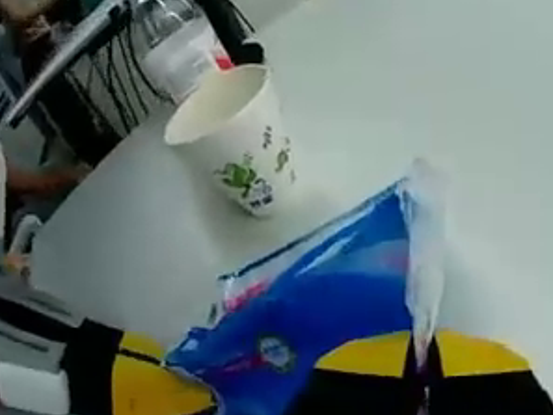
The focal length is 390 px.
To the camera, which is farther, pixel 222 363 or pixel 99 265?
pixel 99 265

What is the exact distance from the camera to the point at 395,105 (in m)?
0.28

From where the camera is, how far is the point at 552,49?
0.758 ft

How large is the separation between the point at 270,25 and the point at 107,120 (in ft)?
4.71

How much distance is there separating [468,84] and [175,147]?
21.0cm

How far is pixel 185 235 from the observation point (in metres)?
0.31

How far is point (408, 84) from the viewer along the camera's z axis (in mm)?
287

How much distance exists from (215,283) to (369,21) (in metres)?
0.32

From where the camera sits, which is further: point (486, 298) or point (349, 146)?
point (349, 146)

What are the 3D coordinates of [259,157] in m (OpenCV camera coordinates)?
(-0.010, -0.029, 0.232)

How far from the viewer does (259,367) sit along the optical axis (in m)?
0.16

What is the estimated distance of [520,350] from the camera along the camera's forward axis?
14.0 cm

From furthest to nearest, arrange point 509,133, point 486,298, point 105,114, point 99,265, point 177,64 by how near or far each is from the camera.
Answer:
point 105,114
point 99,265
point 177,64
point 509,133
point 486,298

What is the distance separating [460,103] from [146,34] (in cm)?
22.7

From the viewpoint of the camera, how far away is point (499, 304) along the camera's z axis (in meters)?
0.16

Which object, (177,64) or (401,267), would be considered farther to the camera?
(177,64)

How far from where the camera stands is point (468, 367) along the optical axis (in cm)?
7.9

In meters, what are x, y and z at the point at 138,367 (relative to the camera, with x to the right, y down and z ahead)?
(-0.067, 0.072, 0.161)

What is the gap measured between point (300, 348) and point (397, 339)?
59 mm

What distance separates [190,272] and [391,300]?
0.19m

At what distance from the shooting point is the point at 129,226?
0.36 m

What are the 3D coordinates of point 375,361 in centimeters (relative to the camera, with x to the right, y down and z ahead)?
(2.2, 3.9, 9.0)

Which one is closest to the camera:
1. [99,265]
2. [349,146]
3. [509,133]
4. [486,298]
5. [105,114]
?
[486,298]
